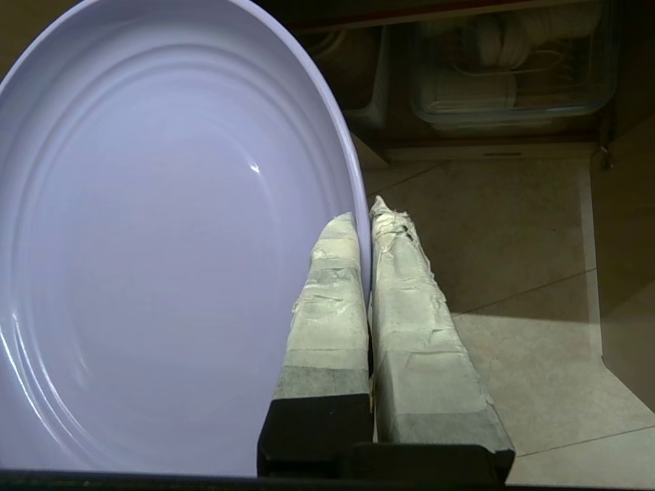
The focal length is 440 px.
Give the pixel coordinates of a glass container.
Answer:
[511,76]

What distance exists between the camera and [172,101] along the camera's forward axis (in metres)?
0.17

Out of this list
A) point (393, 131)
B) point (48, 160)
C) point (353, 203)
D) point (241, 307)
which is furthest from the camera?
point (393, 131)

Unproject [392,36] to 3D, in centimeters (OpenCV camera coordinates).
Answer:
(11.6, -37.5, 78.9)

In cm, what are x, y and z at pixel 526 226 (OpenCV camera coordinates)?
(42.9, -4.0, 94.9)

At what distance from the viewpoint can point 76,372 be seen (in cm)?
18.7

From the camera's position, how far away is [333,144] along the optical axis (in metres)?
0.13

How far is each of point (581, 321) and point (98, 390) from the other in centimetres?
96.8

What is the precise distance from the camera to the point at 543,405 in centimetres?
93.0

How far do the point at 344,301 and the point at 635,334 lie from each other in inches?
29.40

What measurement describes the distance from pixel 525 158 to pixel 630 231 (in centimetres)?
33.2

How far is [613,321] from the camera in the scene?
2.508ft

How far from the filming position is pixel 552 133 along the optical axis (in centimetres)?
82.8

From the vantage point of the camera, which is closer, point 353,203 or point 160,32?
point 353,203

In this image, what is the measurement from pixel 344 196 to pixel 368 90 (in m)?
0.69

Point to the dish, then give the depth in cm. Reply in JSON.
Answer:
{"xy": [142, 239], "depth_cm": 18.2}

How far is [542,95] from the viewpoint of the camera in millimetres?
677

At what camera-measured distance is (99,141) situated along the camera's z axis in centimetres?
18.8

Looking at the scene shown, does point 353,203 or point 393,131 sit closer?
point 353,203
